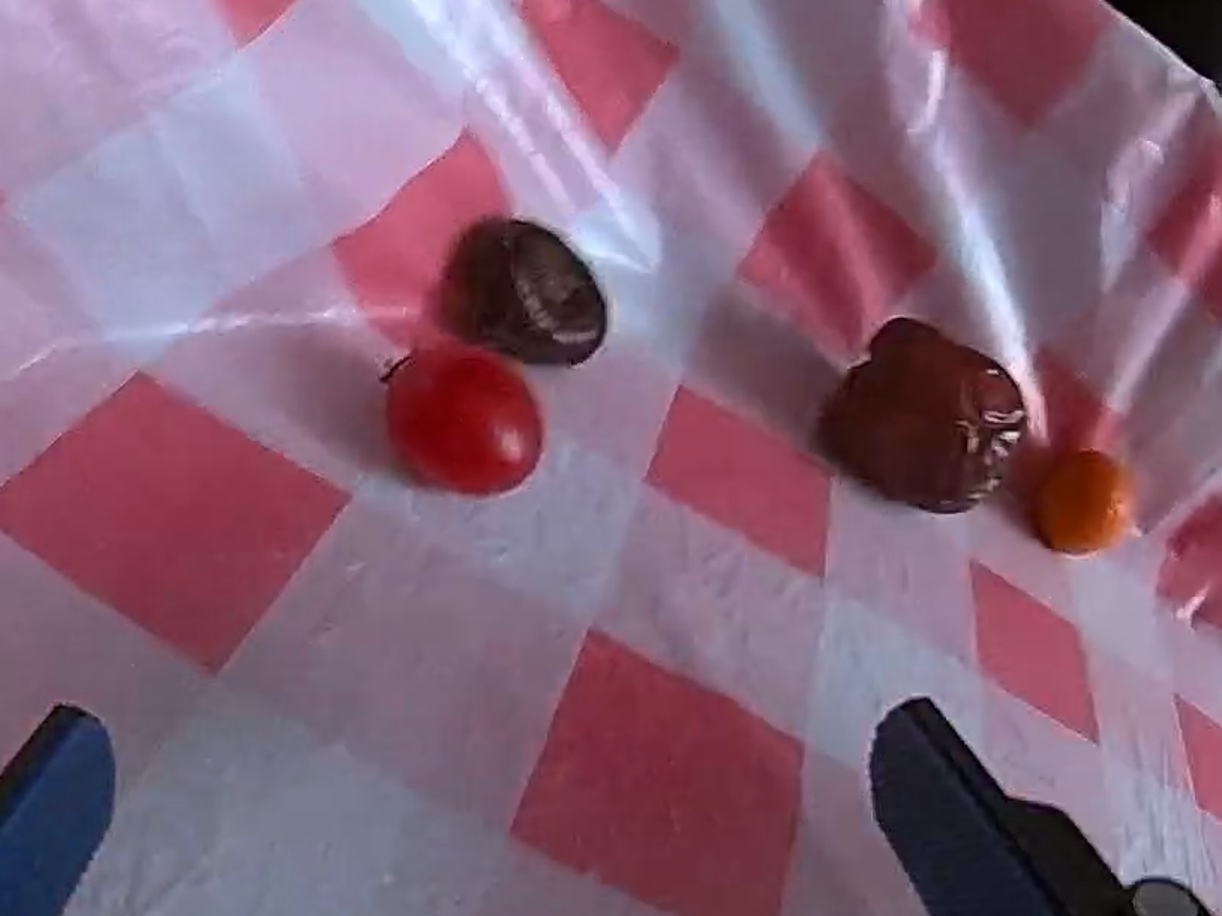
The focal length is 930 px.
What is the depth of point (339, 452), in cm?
20.2
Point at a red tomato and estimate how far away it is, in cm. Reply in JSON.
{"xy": [465, 422], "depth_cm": 19.4}
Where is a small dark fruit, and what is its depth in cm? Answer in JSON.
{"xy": [524, 290], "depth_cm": 23.9}
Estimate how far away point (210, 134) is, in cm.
17.3
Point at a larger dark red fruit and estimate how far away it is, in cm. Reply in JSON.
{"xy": [921, 417], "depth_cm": 25.7}
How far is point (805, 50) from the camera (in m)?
0.272
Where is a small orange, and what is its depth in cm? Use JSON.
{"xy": [1081, 499], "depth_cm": 28.8}
